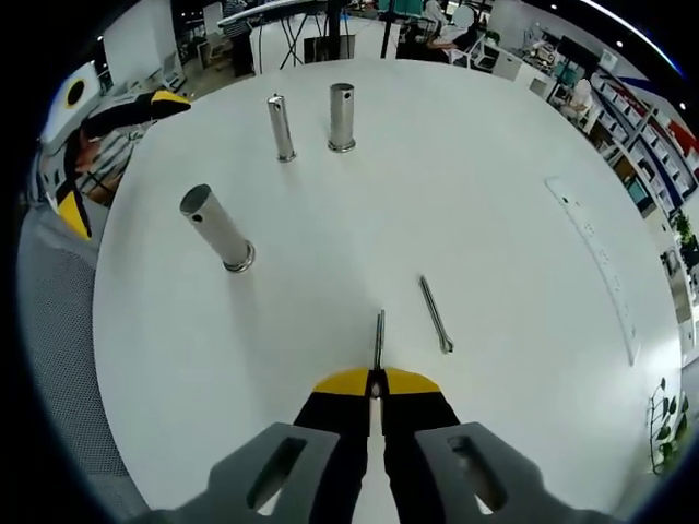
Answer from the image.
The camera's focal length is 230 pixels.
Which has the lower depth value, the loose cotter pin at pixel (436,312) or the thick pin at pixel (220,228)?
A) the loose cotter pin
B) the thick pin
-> B) the thick pin
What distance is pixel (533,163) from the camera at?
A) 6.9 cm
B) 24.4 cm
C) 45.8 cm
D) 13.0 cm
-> B) 24.4 cm
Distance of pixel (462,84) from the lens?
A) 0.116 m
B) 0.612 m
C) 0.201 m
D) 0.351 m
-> D) 0.351 m
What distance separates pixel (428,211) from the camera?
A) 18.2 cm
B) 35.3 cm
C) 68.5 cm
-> A) 18.2 cm
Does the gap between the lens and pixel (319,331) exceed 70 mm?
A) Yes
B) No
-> A) Yes
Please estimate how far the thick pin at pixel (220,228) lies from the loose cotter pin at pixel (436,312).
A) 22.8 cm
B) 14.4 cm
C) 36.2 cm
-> B) 14.4 cm
